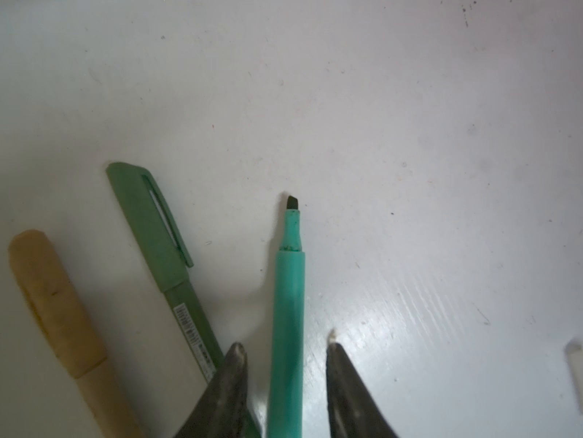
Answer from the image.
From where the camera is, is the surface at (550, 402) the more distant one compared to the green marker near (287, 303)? Yes.
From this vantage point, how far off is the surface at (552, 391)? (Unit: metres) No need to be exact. 0.15 metres.
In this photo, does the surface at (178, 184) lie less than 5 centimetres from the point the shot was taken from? No.
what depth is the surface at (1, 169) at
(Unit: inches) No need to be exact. 4 inches.
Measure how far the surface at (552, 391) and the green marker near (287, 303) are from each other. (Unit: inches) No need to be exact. 7 inches.
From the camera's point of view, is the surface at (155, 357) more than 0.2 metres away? No.
